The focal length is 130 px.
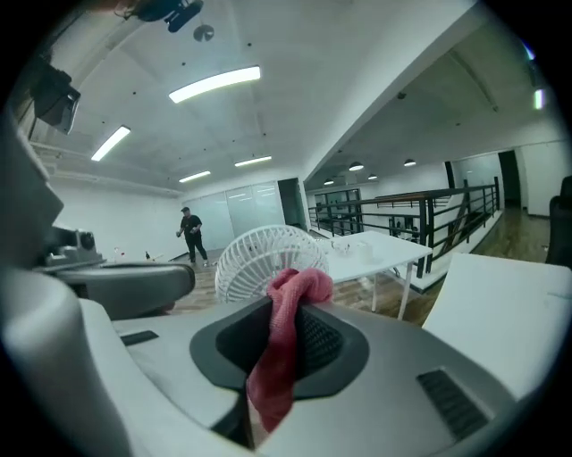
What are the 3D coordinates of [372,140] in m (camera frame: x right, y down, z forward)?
(3.079, -3.032, 3.793)

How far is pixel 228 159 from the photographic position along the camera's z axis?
4581 mm

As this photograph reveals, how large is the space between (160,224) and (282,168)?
4944 millimetres

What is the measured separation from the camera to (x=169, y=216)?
13.767ft

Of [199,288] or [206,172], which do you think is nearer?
[199,288]

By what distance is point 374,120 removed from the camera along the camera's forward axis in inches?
106.19

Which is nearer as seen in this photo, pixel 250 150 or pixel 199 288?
pixel 199 288

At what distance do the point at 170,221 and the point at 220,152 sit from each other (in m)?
3.226

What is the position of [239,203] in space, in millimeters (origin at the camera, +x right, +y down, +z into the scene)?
(-1764, -886, 4966)

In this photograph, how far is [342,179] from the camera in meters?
5.346

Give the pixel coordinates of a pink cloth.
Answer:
(278, 358)

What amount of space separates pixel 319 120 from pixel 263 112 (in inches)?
54.65

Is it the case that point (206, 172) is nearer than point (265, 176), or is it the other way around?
point (206, 172)

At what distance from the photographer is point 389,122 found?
271.9 cm

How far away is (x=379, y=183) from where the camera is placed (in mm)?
5147

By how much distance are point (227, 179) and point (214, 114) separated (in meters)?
2.643

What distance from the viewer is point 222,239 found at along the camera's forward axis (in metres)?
5.070

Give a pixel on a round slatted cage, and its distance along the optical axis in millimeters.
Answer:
(256, 260), 123 millimeters

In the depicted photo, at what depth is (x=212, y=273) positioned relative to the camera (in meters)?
2.582
